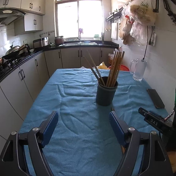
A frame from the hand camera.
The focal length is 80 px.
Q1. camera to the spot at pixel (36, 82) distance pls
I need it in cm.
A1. 120.9 cm.

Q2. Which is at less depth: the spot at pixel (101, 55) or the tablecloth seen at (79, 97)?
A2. The tablecloth seen at (79, 97).

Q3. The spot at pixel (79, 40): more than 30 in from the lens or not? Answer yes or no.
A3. Yes.

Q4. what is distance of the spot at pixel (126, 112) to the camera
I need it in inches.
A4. 12.4 in.

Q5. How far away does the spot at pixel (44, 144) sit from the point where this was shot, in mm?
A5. 62 mm.

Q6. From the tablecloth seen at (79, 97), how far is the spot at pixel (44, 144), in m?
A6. 0.321 m.

